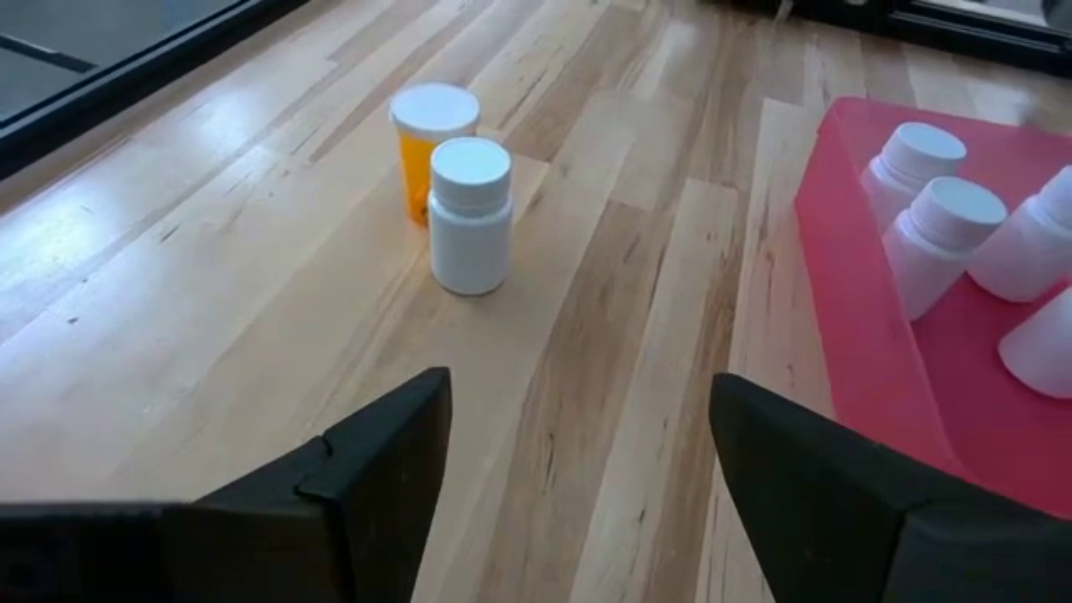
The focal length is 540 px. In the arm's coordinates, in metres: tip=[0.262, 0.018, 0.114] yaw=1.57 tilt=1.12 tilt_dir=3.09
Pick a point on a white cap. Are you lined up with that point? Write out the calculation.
White cap: pixel (432, 108)
Where the gripper would land, going straight down: (534, 589)
Offset right in the image ≈ -0.060 m
Offset up in the image ≈ 0.199 m
Image right, in the arm's axes = (cos(yaw), sin(yaw)) = (cos(1.57), sin(1.57)) = (0.001, 1.000)
Image up, in the arm's axes = (-sin(yaw), cos(yaw)) = (-1.000, 0.001)
Move = offset right · image right + offset up · image up = -0.060 · (0.001, 1.000) + 0.199 · (-1.000, 0.001) = (-0.199, -0.060) m
New position = tip + move = (0.262, 0.018) + (-0.199, -0.060) = (0.063, -0.042) m
Length of the move = √((-0.199)² + (-0.060)²) = 0.208 m
Lined up (within 0.02 m)? 0.208 ≥ 0.02, so no
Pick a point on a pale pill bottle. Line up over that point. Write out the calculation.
Pale pill bottle: pixel (471, 203)
Where the gripper would land, going straight down: (534, 589)
Offset right in the image ≈ -0.035 m
Offset up in the image ≈ 0.136 m
Image right, in the arm's axes = (cos(yaw), sin(yaw)) = (cos(1.57), sin(1.57)) = (0.001, 1.000)
Image up, in the arm's axes = (-sin(yaw), cos(yaw)) = (-1.000, 0.001)
Move = offset right · image right + offset up · image up = -0.035 · (0.001, 1.000) + 0.136 · (-1.000, 0.001) = (-0.136, -0.035) m
New position = tip + move = (0.262, 0.018) + (-0.136, -0.035) = (0.126, -0.017) m
Length of the move = √((-0.136)² + (-0.035)²) = 0.140 m
Lined up before the move (within 0.02 m)? 0.140 ≥ 0.02, so no
